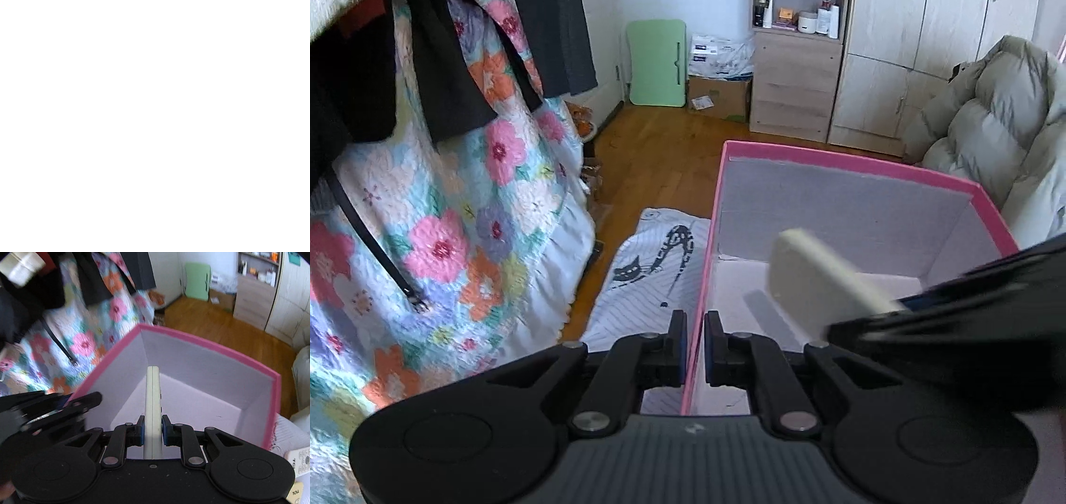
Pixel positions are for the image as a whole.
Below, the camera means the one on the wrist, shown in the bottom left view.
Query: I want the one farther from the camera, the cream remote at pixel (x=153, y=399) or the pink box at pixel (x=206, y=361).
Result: That would be the pink box.
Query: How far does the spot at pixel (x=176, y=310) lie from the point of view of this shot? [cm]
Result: Estimated at 167.9 cm.
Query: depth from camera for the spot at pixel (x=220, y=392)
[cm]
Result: 21.6 cm.
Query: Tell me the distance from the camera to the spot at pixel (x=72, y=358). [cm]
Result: 70.8 cm.
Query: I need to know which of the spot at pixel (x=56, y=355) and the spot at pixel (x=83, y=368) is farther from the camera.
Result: My answer is the spot at pixel (x=83, y=368).
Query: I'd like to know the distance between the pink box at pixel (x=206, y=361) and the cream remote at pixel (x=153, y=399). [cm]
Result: They're about 9.4 cm apart.
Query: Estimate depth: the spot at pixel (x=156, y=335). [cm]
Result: About 19.8 cm.
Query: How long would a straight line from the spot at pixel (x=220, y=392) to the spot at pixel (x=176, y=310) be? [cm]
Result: approx 177.9 cm
